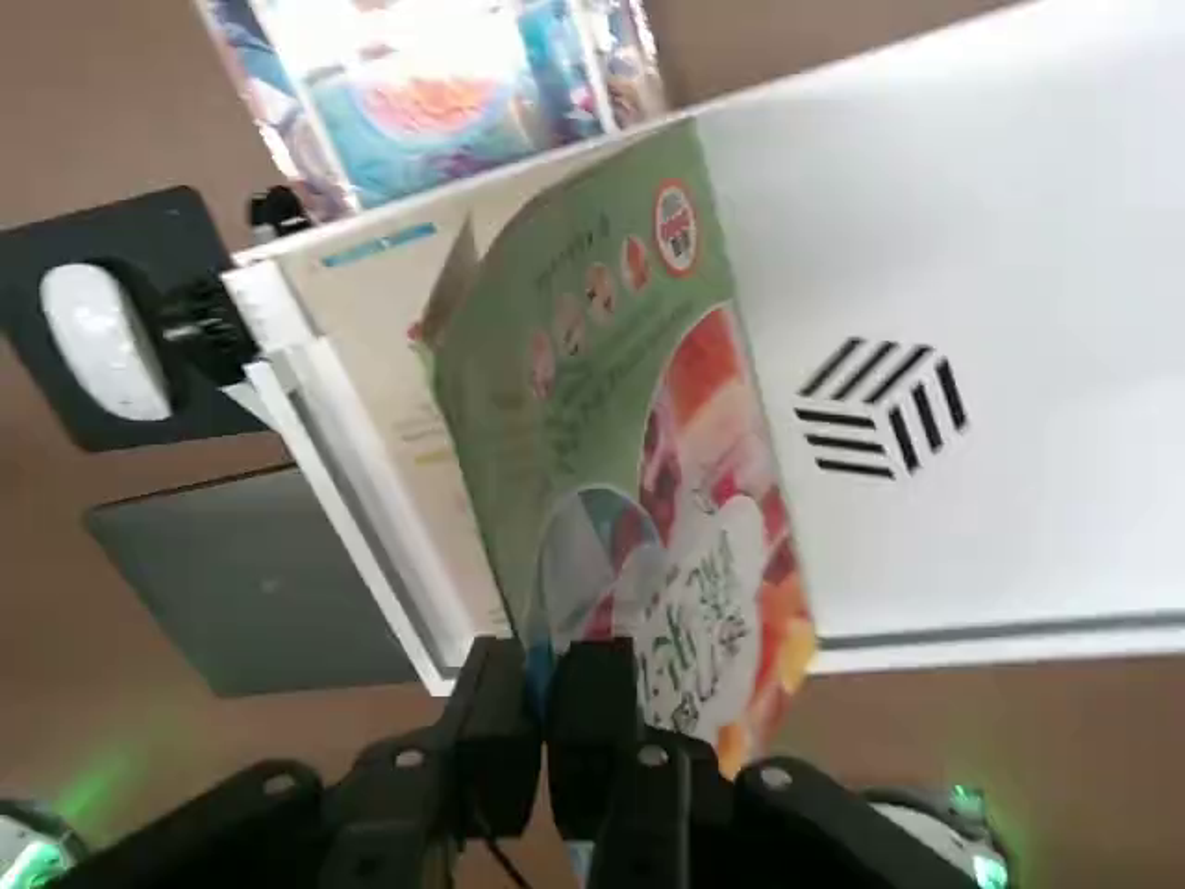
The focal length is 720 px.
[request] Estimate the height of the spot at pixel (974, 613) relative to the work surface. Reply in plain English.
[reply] The spot at pixel (974, 613) is 114 mm above the work surface.
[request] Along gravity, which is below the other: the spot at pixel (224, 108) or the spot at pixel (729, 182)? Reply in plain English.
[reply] The one that's lower is the spot at pixel (224, 108).
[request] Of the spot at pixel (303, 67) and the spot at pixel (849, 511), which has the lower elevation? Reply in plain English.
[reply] Of the spot at pixel (303, 67) and the spot at pixel (849, 511), the spot at pixel (303, 67) is lower.
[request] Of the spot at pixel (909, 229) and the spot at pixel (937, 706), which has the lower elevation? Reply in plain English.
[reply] The one that's lower is the spot at pixel (937, 706).
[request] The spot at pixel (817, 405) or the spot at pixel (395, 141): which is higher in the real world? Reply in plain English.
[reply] The one that's higher is the spot at pixel (817, 405).
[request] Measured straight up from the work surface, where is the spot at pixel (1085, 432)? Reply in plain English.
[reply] Relative to the work surface, the height of the spot at pixel (1085, 432) is 115 mm.
